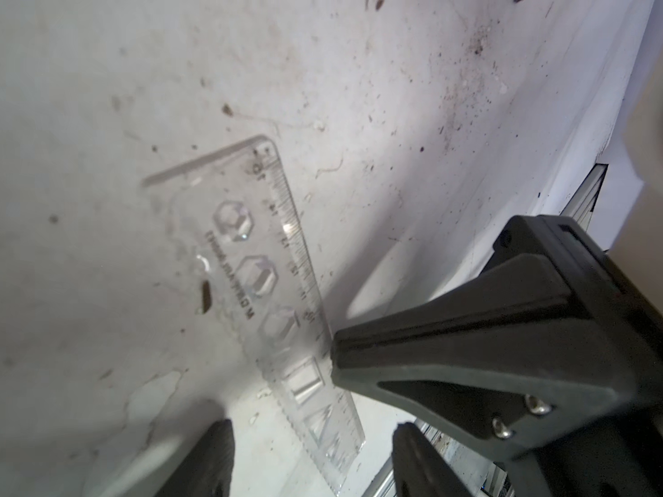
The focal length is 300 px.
fingertips → the ruler at pixel (275, 262) - 5.3cm
